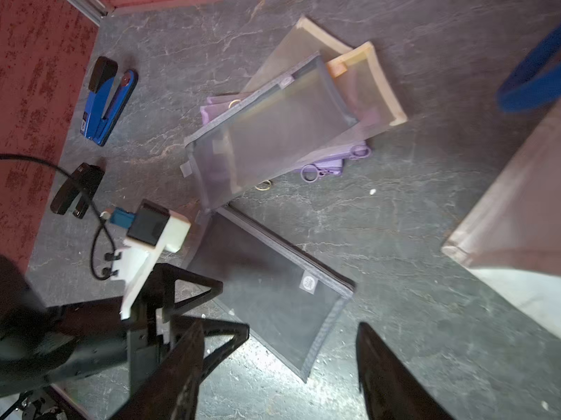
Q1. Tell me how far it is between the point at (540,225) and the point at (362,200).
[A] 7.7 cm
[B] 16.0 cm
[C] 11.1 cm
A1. [B]

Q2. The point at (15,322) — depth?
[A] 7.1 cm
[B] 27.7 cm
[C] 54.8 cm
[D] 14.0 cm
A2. [D]

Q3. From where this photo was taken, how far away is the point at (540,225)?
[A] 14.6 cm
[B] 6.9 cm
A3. [A]

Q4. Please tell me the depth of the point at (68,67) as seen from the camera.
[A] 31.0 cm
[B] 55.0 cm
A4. [B]

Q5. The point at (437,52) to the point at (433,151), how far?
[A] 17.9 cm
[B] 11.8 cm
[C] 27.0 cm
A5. [B]

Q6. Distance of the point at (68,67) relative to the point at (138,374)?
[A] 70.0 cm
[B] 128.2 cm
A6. [A]

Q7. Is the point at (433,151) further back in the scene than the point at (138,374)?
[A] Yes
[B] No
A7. [A]

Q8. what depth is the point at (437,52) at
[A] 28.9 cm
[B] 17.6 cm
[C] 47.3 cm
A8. [A]

